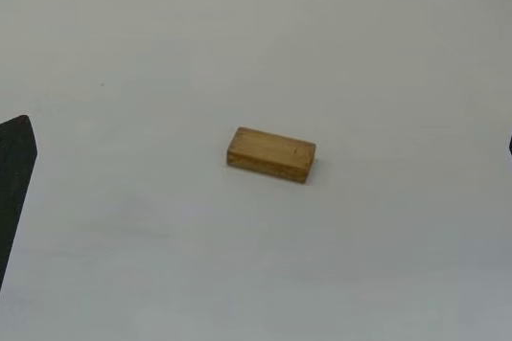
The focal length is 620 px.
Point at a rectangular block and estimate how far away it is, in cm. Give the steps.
Location: (270, 153)
Edge pixels: (230, 144), (312, 164)
Size in pixels = sqrt((312 - 230)^2 + (164 - 144)^2) = 84 px
Actual size ≈ 5.9 cm
Depth = focal length * actual size / size in pixels = 620 * 5.9 / 84 = 43.5 cm
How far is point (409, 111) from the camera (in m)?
0.49
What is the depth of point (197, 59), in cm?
54.7
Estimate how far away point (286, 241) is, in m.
0.38
